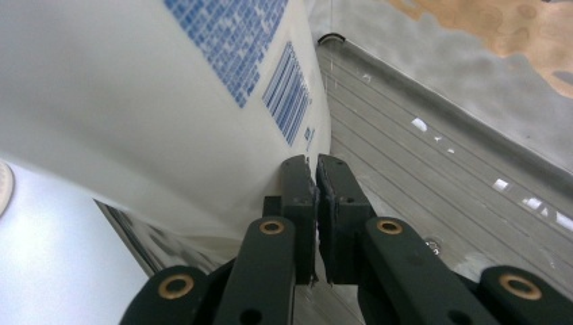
How far do you reckon the spot at pixel <527, 39> is from the spot at pixel <112, 215>?
1. 17.1in
2. 8.4in
2
Please give distance of the spot at pixel <61, 286> from the spot at pixel <339, 229>.
1. 10.0in
2. 2.6in
3. 4.0in
4. 6.3in
4
Depth of the spot at pixel <112, 215> from the viewer?
1. 6.5in
2. 11.1in
1
depth of the spot at pixel <527, 39>
1. 2.9in
2. 1.1in
3. 4.5in
4. 1.8in
3
I'm trying to tell which is farther from the camera, the spot at pixel <402, 172> or the spot at pixel <385, 240>.
1. the spot at pixel <402, 172>
2. the spot at pixel <385, 240>
1
Can you see whether the spot at pixel <339, 229> or the spot at pixel <61, 286> is farther from the camera?
1. the spot at pixel <339, 229>
2. the spot at pixel <61, 286>
2
In this picture, how far from the camera is the spot at pixel <426, 39>?
1. 1.2in
2. 5.9in
3. 13.0in
4. 2.7in
2
How far is it from the spot at pixel <402, 172> over to the spot at pixel <426, 39>?
1. 4.2in
2. 2.7in
2
